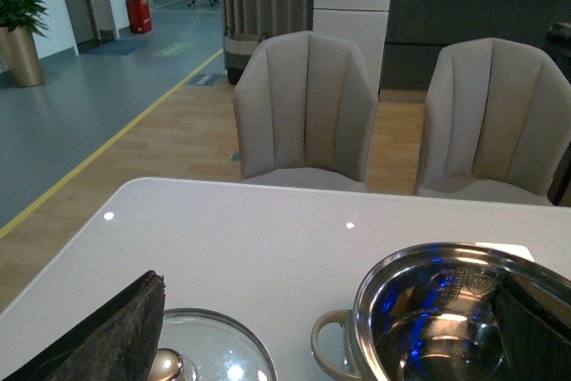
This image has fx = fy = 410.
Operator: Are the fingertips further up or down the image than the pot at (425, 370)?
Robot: The fingertips are further up in the image.
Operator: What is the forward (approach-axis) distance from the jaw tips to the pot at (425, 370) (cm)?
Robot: Estimated 19.8 centimetres.
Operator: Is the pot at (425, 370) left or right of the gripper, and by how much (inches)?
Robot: I'd say 5.3 inches to the right.
